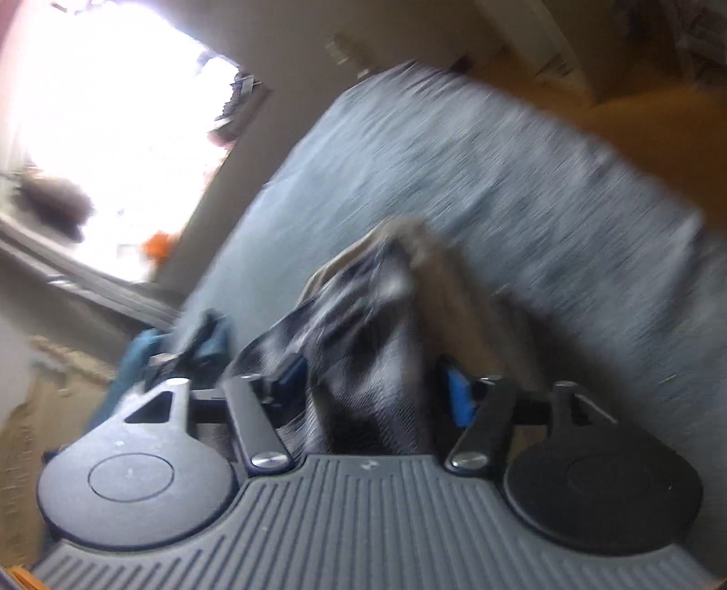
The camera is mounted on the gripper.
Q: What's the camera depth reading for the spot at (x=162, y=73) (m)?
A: approx. 1.41 m
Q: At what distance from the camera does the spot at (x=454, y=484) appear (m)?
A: approx. 0.05 m
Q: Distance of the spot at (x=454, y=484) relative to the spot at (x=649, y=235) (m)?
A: approx. 0.23 m
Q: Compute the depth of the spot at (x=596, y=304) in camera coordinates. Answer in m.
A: approx. 0.20 m
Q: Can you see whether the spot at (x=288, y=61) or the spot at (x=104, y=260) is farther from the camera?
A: the spot at (x=104, y=260)
